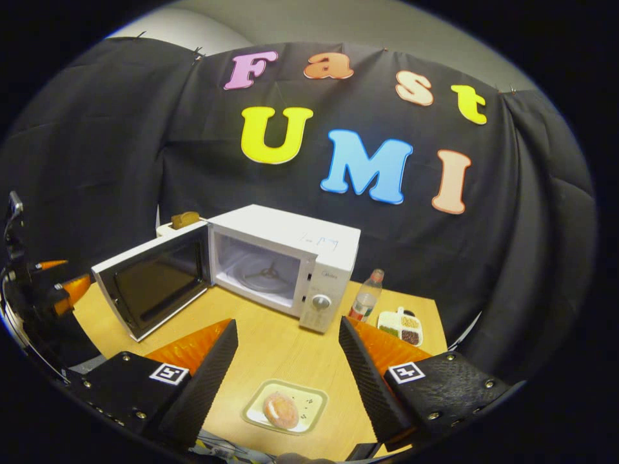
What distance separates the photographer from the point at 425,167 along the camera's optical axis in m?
0.75

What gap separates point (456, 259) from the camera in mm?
789

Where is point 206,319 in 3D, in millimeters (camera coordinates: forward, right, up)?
(455, -271, -268)

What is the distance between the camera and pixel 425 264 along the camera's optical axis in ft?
2.74

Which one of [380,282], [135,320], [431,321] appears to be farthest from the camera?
[431,321]

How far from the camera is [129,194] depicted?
0.75 meters

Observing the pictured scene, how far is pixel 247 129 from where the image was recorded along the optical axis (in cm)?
82.2

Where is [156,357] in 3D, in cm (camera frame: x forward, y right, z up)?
(6.6, -7.9, -7.6)

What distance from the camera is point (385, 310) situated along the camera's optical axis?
0.65 metres

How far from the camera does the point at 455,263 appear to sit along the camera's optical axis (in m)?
0.79

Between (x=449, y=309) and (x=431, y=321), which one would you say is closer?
(x=431, y=321)

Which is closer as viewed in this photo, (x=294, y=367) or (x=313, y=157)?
(x=294, y=367)

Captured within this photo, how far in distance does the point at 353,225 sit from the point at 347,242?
1.085 feet

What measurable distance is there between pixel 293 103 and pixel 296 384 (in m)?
1.12

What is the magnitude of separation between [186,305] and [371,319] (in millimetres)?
578

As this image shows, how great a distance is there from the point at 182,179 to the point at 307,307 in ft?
2.86

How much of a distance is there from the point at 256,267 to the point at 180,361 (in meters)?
0.56

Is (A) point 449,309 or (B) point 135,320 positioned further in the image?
(A) point 449,309

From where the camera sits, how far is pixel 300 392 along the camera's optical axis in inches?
12.34

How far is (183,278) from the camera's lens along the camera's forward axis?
0.48 metres

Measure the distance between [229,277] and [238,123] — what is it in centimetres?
78.7

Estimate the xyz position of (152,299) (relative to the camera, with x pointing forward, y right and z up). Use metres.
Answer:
(0.368, -0.375, -0.186)

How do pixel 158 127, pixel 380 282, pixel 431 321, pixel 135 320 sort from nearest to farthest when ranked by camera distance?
pixel 135 320
pixel 380 282
pixel 431 321
pixel 158 127
